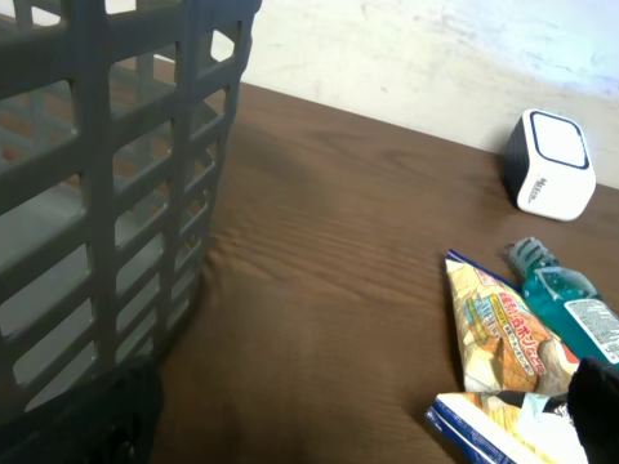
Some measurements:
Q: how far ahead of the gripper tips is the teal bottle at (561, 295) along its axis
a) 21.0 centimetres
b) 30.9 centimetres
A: a) 21.0 centimetres
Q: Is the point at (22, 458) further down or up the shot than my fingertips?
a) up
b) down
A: b) down
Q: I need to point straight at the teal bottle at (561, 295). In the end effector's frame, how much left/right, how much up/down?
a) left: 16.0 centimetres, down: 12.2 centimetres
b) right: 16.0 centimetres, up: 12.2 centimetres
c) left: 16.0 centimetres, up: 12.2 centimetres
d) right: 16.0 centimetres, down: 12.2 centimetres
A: d) right: 16.0 centimetres, down: 12.2 centimetres
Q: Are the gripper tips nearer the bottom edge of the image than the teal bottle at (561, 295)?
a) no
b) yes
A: b) yes
